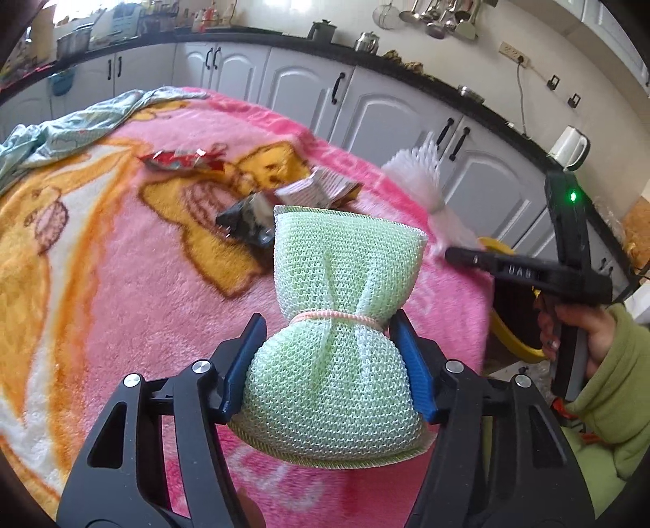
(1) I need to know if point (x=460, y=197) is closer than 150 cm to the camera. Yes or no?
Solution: Yes
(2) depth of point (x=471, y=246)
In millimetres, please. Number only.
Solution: 241
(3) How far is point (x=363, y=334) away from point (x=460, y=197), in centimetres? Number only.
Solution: 82.0
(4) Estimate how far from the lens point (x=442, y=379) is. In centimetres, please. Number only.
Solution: 7.0
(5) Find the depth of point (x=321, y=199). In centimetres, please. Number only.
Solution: 21.3
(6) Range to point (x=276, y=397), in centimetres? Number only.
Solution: 7.4
